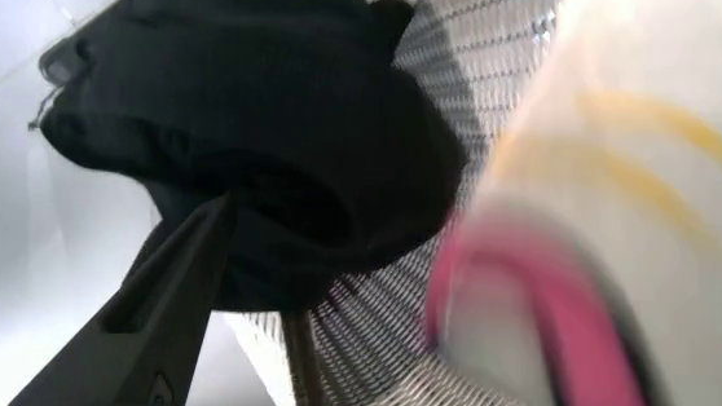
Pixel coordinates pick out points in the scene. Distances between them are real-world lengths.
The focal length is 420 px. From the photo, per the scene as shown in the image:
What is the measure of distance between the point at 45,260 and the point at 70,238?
0.037 metres

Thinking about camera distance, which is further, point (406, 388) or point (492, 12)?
point (406, 388)

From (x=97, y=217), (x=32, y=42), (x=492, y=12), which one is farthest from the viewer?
(x=97, y=217)

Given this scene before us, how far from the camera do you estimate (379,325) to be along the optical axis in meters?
0.564

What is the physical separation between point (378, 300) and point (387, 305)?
0.055ft

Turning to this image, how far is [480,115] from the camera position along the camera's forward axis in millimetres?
423

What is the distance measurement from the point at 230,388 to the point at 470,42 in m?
0.692

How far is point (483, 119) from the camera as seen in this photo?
16.62 inches

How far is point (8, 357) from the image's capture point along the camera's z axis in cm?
50.9

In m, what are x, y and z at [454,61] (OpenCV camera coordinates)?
(0.089, -0.136, 0.403)

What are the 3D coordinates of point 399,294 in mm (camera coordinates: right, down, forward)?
(52, 125, 575)

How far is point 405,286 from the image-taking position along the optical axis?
578 millimetres

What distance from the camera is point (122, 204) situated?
534 millimetres

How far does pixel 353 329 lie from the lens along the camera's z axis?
0.573m

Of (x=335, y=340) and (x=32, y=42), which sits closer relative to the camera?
(x=32, y=42)

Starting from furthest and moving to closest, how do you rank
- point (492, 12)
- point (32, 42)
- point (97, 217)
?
1. point (97, 217)
2. point (32, 42)
3. point (492, 12)

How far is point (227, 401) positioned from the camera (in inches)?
29.48

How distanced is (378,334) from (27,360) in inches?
17.86

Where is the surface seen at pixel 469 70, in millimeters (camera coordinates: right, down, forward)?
(102, -126, 399)

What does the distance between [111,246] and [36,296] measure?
102 millimetres

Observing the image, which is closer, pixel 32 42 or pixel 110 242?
pixel 32 42

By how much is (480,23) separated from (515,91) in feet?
0.217

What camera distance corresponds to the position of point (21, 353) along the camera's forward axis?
516 millimetres
